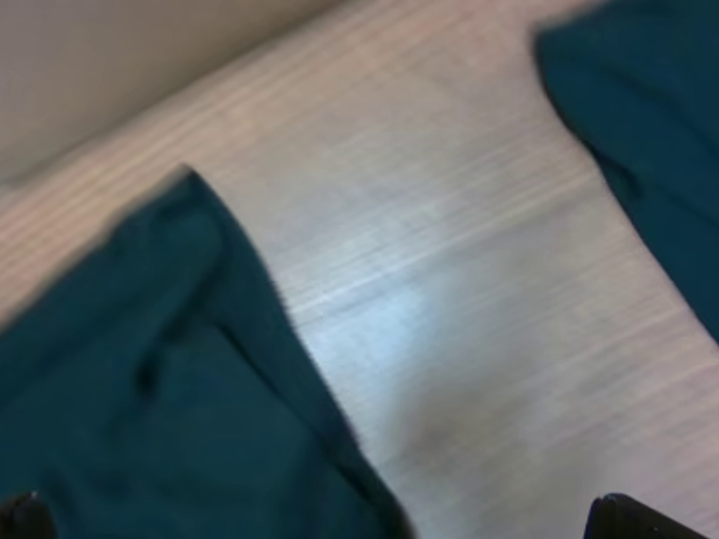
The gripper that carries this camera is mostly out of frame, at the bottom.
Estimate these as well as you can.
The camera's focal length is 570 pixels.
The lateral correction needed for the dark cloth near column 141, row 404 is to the left.
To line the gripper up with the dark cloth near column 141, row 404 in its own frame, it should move 0.105 m to the left and 0.116 m down.
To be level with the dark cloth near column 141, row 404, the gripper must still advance 0.209 m.
